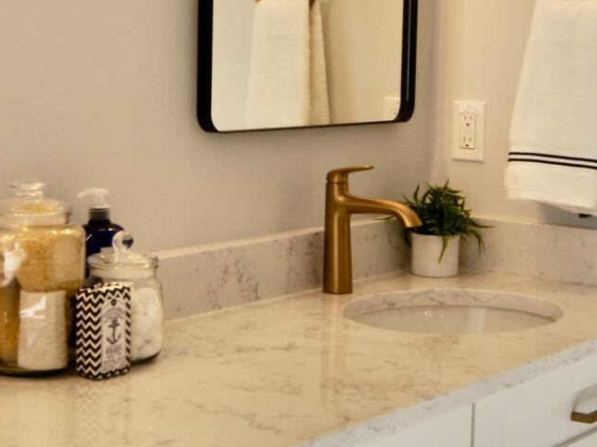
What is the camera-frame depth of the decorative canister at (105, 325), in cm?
185.7
